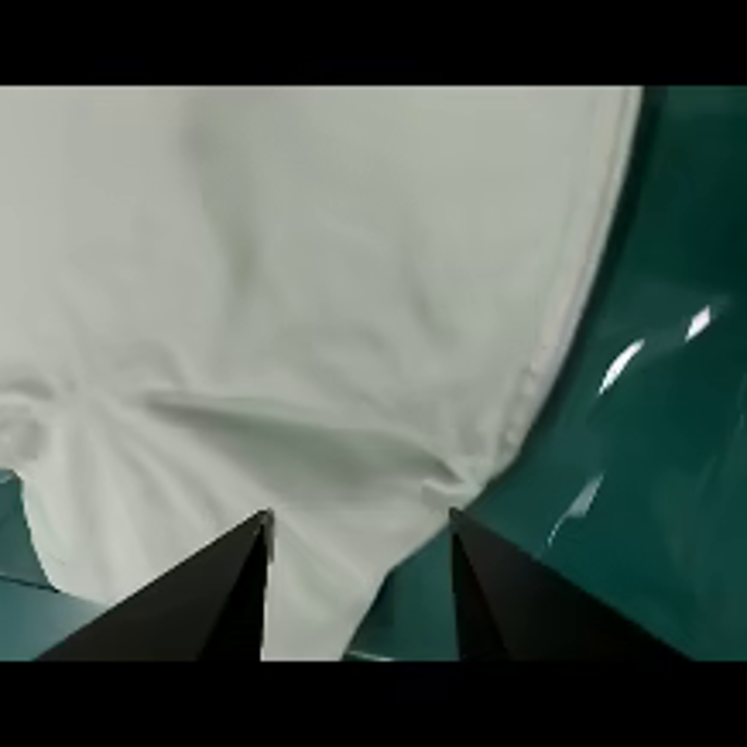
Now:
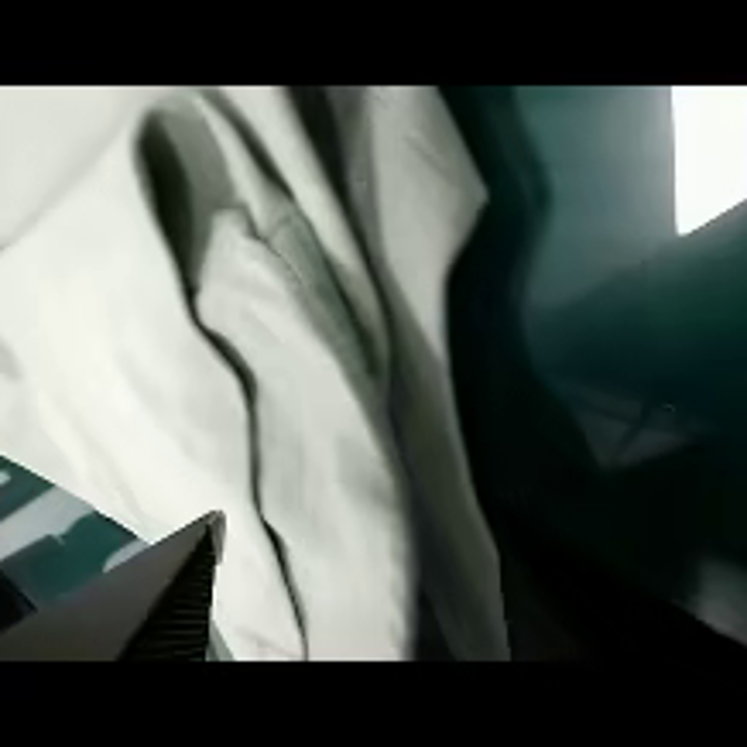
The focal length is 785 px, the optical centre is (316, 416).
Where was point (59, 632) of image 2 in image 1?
on the gripper
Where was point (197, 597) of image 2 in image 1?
on the gripper
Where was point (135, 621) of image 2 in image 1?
on the gripper
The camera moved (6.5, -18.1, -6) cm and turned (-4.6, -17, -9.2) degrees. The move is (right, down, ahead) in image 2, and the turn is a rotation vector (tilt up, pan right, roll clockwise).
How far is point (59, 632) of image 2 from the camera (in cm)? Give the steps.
In image 1: it moves with the camera, so can't triangulate
Depth ≈ 11.3 cm
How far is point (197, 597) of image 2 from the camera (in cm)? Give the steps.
In image 1: it moves with the camera, so can't triangulate
Depth ≈ 15.0 cm
